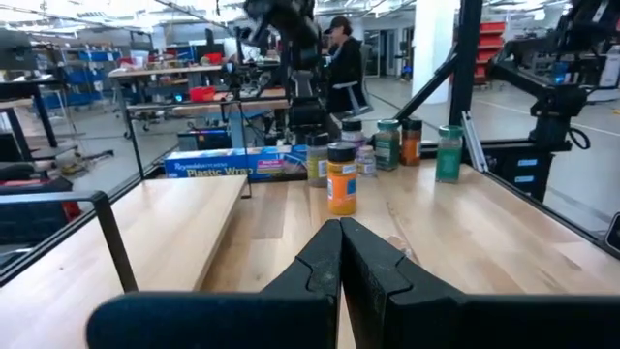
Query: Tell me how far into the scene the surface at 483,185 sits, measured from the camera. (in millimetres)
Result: 561 mm
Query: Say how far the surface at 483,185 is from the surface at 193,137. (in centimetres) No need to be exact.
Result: 207 cm
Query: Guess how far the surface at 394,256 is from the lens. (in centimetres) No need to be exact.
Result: 7 cm
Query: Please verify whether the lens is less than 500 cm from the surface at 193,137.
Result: yes
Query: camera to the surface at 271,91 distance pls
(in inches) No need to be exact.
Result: 86 in
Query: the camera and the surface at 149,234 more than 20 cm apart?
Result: yes
